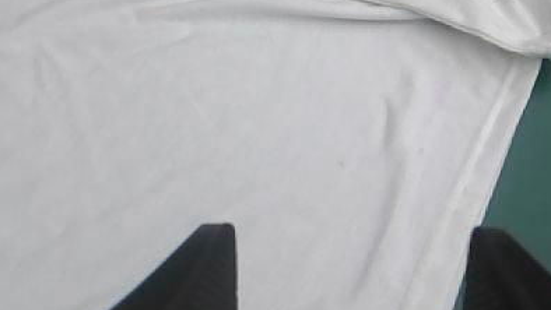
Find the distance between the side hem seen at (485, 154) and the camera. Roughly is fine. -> About 42 cm.
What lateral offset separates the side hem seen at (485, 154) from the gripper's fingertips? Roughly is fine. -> Right: 8 cm.
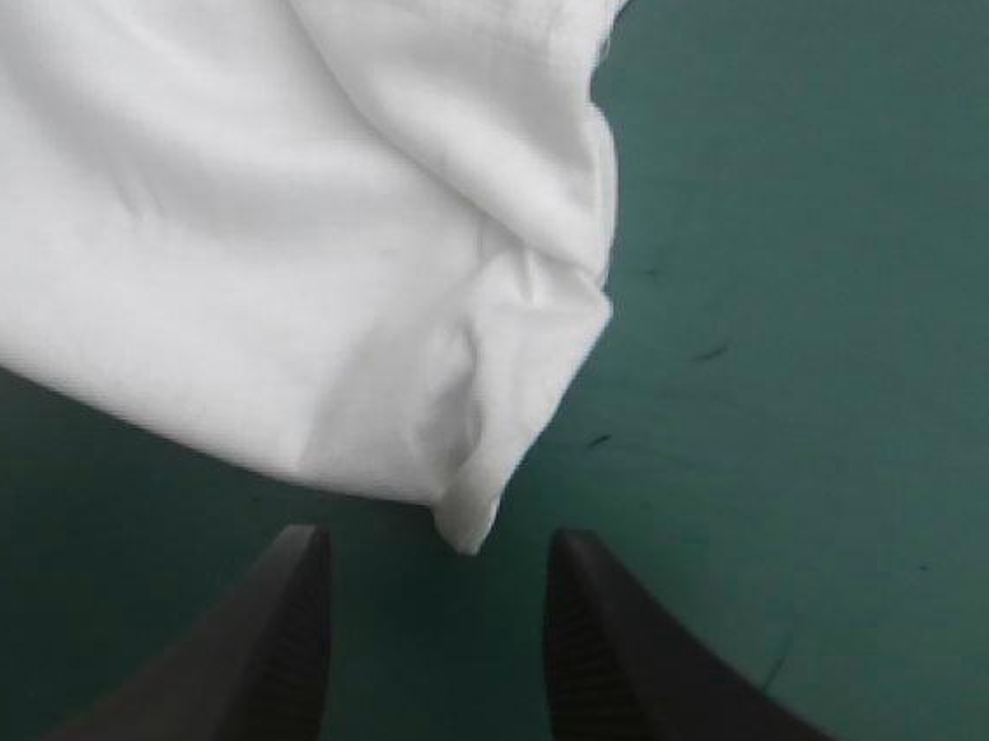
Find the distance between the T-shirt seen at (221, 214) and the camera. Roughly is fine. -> About 20 cm.
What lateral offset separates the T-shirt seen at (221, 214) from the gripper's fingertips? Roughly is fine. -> Left: 5 cm.
